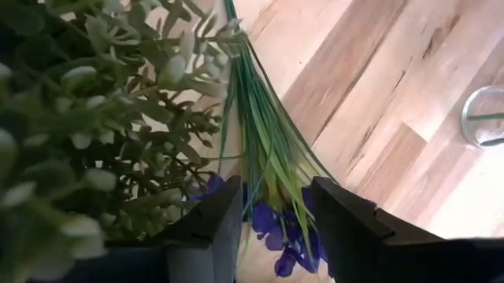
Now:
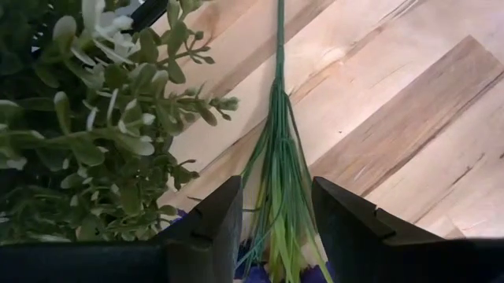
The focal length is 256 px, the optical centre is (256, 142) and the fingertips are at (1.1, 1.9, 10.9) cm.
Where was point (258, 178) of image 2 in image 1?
[237, 124]
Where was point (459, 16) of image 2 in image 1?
out of view
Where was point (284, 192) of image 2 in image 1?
[267, 128]
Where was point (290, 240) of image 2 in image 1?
[286, 169]
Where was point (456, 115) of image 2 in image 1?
[388, 29]
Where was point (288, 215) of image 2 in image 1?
[279, 147]
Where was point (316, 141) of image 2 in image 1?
[281, 75]
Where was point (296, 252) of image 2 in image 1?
[293, 176]
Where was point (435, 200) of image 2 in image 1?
[385, 104]
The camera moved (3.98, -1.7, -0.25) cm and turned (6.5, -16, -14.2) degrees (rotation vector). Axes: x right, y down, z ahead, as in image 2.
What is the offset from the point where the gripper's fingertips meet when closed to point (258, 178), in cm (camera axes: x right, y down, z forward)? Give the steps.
Same point in image 1: (237, 124)
Lens distortion: small
Corrected for the turn = (237, 124) rotated by (-6.5, 16, 14.2) degrees = (310, 158)
Shift in x = 310 - 258 = 52 px
Pixels from centre = 310 - 256 = 54 px
Depth = (focal length * move right - pixels from centre * move ahead) / shift = (256 * 3.98 - 54 * (-0.25)) / 52 = (1018.88 - (-13.5)) / 52 = 1032.38 / 52 = 19.9 cm
Right of the camera = (x - centre x) * depth / focal length = (258 - 256) * 19.9 / 256 = 0.2 cm
Down from the camera = (y - centre y) * depth / focal length = (178 - 142) * 19.9 / 256 = 2.8 cm
From the fingertips = (right, down, depth) - fingertips = (0.2, 2.8, 19.9) - (1.1, 1.9, 10.9) = (-0.9, 0.9, 9.0) cm
Between the fingers? no
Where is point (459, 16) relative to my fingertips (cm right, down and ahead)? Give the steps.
Same point in image 1: out of view, so can't triangulate
Depth: about 18.9 cm
Right of the camera = (x - centre x) * depth / focal length = (459 - 256) * 18.9 / 256 = 15.0 cm
Down from the camera = (y - centre y) * depth / focal length = (16 - 142) * 18.9 / 256 = -9.3 cm
From the fingertips = (right, down, depth) - fingertips = (15.0, -9.3, 18.9) - (1.1, 1.9, 10.9) = (13.9, -11.2, 8.0) cm
Between the fingers? no
